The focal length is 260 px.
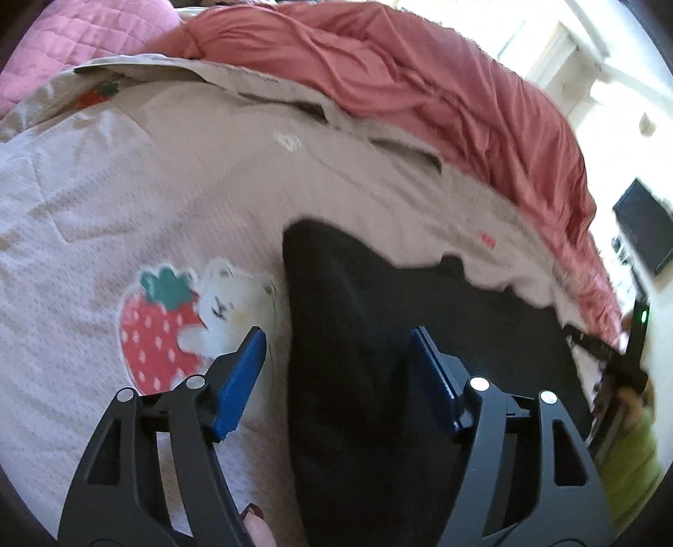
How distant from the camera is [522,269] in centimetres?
37.7

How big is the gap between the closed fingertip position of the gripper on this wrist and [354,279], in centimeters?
3.1

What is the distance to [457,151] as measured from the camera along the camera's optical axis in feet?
1.60

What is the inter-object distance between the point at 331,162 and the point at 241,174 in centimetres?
11.5

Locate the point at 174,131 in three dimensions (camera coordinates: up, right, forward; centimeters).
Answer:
(12.6, -14.8, 17.9)

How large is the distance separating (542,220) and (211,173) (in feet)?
2.34

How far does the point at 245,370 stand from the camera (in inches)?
3.50

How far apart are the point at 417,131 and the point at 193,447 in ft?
1.73

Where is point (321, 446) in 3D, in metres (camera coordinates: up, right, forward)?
(-0.075, -0.006, 0.091)

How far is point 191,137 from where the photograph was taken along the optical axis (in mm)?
186

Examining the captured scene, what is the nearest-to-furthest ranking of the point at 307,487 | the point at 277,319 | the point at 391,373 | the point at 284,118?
the point at 307,487 < the point at 391,373 < the point at 277,319 < the point at 284,118

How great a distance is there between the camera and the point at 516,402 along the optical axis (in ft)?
0.21

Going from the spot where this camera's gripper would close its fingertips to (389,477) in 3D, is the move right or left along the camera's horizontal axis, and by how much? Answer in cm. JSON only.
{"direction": "right", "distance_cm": 2.3}

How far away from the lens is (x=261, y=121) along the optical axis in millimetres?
256

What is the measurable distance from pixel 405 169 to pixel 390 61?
0.774 feet

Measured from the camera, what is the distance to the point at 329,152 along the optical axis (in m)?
0.28

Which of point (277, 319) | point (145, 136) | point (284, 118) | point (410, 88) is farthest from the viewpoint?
point (410, 88)

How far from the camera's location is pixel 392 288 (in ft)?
0.49

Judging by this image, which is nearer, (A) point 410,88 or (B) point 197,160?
(B) point 197,160

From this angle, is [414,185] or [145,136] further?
[414,185]

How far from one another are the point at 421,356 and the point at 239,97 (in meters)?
0.34

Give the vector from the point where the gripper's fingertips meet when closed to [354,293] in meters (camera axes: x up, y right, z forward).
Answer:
(0.022, 0.010, -0.002)

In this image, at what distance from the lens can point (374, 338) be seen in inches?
4.63

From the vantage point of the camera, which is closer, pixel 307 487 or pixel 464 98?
pixel 307 487

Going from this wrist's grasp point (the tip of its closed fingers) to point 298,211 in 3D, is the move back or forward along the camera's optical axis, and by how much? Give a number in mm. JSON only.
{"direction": "forward", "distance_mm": 65}

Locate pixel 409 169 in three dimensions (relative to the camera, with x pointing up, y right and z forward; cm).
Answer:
(15.1, 11.1, 36.5)

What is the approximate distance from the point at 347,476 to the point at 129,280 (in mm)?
141
